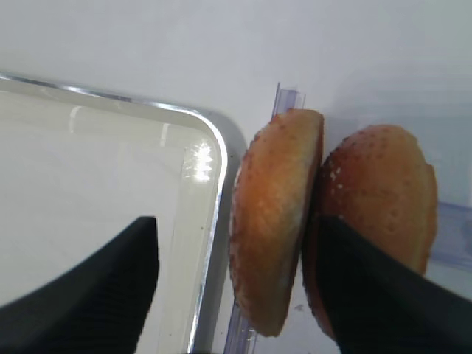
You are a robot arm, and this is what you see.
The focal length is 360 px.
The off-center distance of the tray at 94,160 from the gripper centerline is 3.6 inches left.
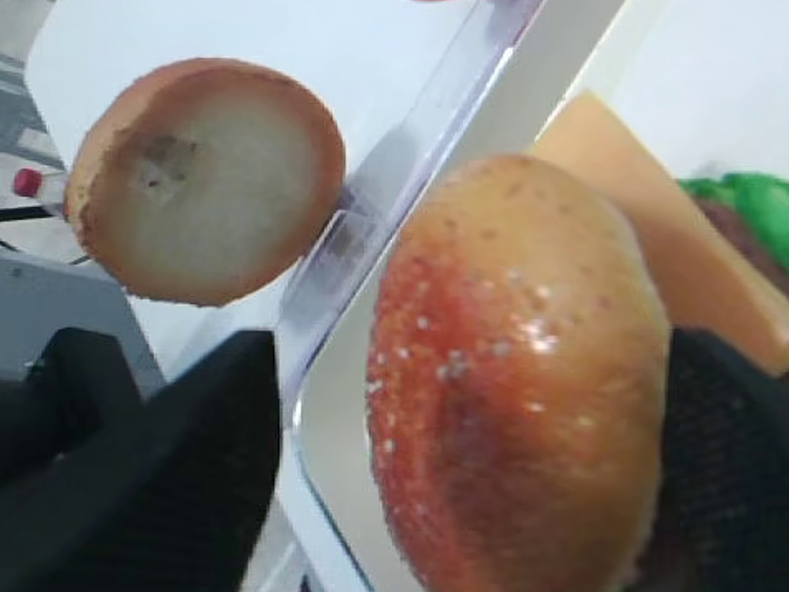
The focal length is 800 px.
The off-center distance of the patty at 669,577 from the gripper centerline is 1.6 inches right.
